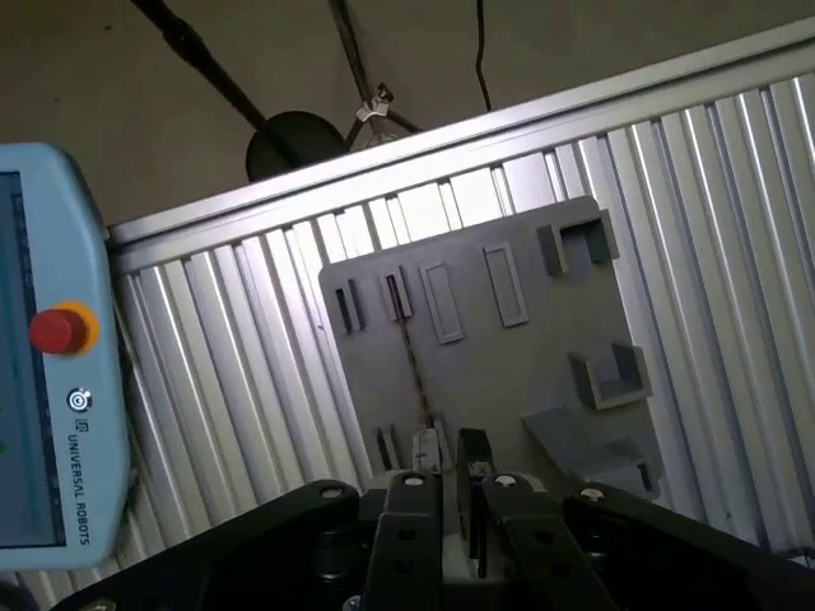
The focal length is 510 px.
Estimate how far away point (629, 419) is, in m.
0.36
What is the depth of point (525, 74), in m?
1.09
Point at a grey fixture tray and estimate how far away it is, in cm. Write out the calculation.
Location: (527, 357)
Edge pixels: (356, 412), (631, 343)
Span in the image = sqrt((631 - 356)^2 + (412 - 343)^2) = 284 px
Physical span: about 19.9 cm
Distance from the camera = focal length * physical span / span in the image = 510 * 19.9 / 284 = 35.7 cm
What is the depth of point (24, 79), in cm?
110.4
